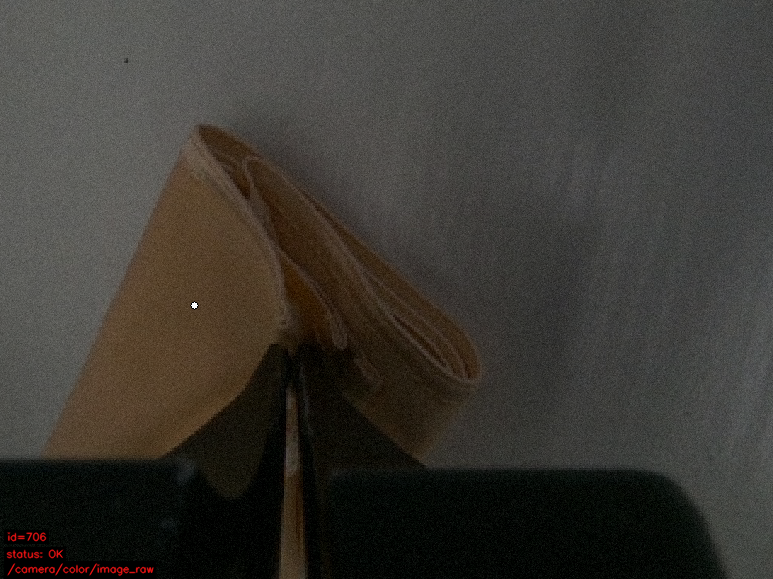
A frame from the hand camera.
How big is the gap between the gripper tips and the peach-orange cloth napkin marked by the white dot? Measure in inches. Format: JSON {"value_in": 1.2}
